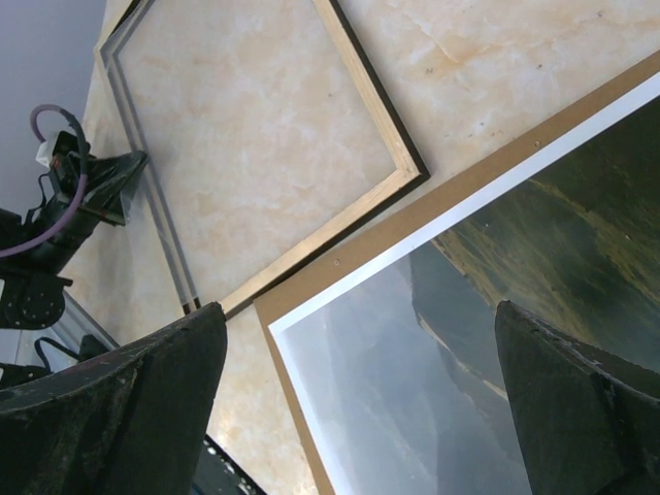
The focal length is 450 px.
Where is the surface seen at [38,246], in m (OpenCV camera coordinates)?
(-0.340, 0.000, 0.554)

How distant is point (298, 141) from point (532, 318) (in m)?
0.353

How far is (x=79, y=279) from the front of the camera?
0.715 metres

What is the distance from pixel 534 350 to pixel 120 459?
0.314 ft

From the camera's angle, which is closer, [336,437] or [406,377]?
[406,377]

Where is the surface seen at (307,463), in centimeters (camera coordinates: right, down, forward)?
(-2.1, 20.9, 43.2)

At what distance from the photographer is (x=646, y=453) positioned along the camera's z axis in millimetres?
64

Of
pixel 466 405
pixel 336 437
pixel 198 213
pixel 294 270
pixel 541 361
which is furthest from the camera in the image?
pixel 198 213

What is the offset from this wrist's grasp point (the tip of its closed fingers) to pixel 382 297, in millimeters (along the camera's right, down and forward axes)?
(34, 21, 228)

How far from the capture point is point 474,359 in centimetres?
32.6

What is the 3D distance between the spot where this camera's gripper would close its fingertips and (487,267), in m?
0.202

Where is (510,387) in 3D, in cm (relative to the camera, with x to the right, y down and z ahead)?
(5.4, 4.2, 12.9)

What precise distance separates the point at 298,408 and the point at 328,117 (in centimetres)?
27.9

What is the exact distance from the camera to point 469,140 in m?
0.333

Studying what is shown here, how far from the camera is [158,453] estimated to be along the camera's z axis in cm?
10.2

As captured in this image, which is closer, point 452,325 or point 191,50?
point 452,325

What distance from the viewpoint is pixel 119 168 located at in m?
0.536

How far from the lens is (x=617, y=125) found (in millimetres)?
268

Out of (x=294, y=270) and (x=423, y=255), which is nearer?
(x=423, y=255)

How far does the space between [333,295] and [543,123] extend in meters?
0.224

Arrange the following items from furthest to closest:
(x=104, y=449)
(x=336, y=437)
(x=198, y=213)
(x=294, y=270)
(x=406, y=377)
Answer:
(x=198, y=213)
(x=294, y=270)
(x=336, y=437)
(x=406, y=377)
(x=104, y=449)

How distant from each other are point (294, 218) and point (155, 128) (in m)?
0.268

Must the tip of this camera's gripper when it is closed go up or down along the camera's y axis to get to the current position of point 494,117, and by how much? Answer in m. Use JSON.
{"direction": "up", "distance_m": 0.119}

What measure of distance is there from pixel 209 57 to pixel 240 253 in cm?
23.0

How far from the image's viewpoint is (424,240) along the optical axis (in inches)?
13.86

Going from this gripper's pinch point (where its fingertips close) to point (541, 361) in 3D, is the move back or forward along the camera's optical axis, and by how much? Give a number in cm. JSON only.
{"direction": "back", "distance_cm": 4.4}

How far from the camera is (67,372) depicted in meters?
0.091
